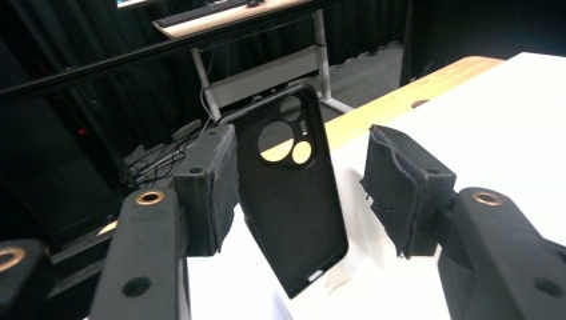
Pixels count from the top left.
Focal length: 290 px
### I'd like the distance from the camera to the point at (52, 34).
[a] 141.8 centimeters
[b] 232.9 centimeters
[a]

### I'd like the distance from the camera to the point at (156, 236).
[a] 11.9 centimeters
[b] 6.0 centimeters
[b]

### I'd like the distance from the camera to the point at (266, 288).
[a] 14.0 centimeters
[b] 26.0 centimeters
[b]

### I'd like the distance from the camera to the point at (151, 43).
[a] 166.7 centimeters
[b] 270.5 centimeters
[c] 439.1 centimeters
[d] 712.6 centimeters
[a]

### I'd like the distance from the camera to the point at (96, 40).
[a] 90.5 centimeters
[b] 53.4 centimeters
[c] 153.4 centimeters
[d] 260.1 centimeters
[c]

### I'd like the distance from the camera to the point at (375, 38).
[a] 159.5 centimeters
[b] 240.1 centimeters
[b]

